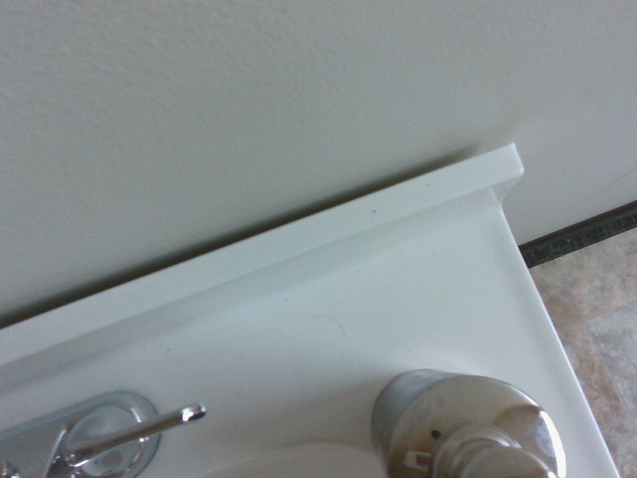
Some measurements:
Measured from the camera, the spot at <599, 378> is 1616 mm away.
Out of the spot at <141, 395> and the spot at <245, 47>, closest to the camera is the spot at <245, 47>.
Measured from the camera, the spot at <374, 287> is 454 mm away.
